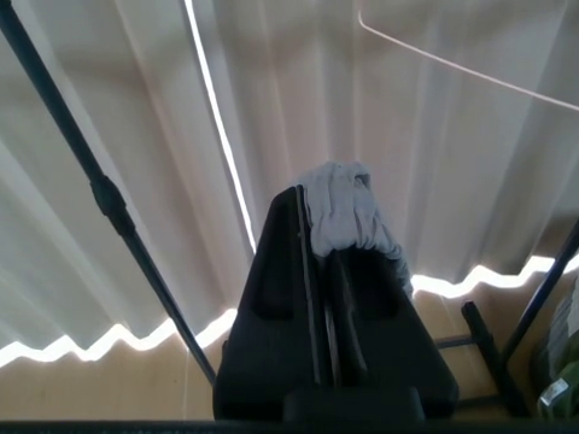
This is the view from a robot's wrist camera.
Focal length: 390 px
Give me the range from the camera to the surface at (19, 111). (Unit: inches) 27.9
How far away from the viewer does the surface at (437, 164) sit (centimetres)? 90.2
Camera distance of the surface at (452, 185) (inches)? 37.7
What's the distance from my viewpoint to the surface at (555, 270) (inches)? 31.5
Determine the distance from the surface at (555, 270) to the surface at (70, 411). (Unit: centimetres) 134.0
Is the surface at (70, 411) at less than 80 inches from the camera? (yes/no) Yes.
